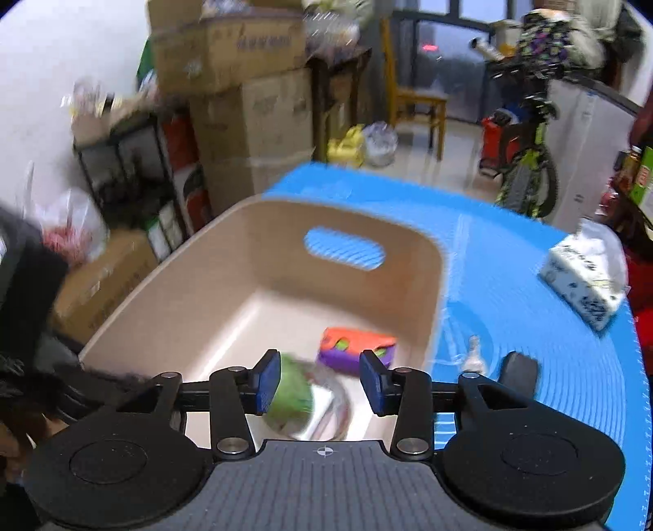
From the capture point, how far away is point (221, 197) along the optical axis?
1048mm

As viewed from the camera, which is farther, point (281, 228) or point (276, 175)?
point (276, 175)

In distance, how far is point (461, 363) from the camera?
0.933 ft

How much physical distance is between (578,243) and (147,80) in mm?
1354

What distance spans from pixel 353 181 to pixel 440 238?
0.219 meters

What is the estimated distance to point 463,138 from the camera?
2.241 meters

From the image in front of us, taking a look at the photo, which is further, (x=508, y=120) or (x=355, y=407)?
(x=508, y=120)

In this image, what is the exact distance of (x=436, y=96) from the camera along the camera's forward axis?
1.541 metres

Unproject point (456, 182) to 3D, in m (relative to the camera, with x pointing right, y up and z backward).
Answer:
(0.762, 0.612, -1.603)

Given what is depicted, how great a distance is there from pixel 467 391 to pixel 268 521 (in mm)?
65

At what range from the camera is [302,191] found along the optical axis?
0.540m

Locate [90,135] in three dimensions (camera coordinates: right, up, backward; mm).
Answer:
(-736, 474, -649)

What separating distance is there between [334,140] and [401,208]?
1.112m

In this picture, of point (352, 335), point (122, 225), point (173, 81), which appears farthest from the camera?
point (122, 225)

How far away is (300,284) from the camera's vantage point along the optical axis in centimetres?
34.2

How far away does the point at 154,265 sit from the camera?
0.919 metres

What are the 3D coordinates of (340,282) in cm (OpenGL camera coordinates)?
(1.5, 0.5, -32.0)

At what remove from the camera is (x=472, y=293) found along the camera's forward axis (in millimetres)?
354

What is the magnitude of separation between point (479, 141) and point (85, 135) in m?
2.742

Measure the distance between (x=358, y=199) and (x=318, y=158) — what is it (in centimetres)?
88.4

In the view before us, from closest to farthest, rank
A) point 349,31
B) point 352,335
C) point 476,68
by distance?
point 352,335
point 349,31
point 476,68

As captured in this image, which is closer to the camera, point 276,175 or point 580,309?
point 580,309

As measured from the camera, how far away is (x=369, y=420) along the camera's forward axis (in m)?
0.246
